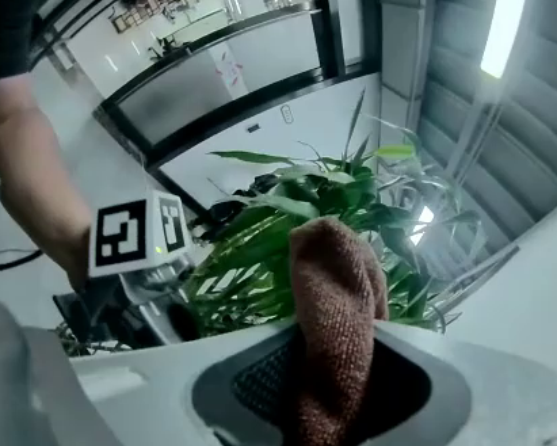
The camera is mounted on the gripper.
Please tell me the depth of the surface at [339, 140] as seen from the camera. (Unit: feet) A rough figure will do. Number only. 10
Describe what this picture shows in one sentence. A brownish-red cloth is in front of leafy green plants, with a person's arm and a device bearing black-and-white square markers at the left.
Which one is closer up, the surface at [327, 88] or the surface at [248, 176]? surface at [327, 88]
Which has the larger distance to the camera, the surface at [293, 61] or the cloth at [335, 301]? surface at [293, 61]
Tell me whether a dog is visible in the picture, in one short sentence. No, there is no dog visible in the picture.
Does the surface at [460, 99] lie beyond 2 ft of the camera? Yes.
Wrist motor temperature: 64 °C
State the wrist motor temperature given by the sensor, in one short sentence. The wrist motor temperature is 64 °C.
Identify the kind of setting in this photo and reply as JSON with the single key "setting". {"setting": "indoor room"}
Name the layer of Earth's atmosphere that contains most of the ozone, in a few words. The stratosphere
